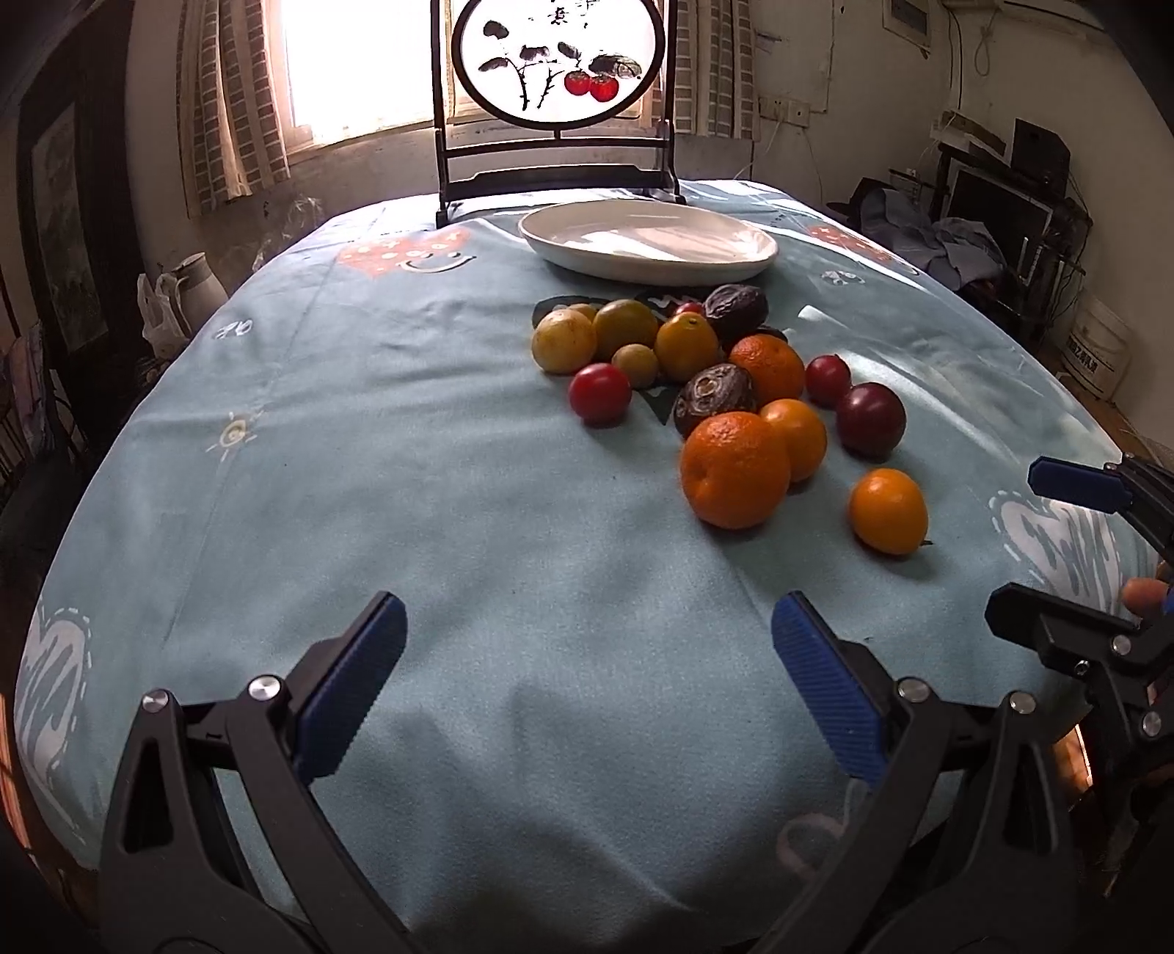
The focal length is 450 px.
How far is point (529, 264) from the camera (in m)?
0.39
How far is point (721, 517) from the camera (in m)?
0.16
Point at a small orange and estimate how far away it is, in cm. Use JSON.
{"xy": [805, 435], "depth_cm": 17.7}
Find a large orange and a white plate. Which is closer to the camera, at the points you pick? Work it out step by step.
Large orange: at (735, 472), depth ≈ 15.6 cm
White plate: at (621, 240), depth ≈ 43.3 cm
Depths: 15.6 < 43.3
Closer to the camera: large orange
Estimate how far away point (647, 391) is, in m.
0.24
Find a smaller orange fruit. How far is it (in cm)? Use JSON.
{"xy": [687, 343], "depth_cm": 23.3}
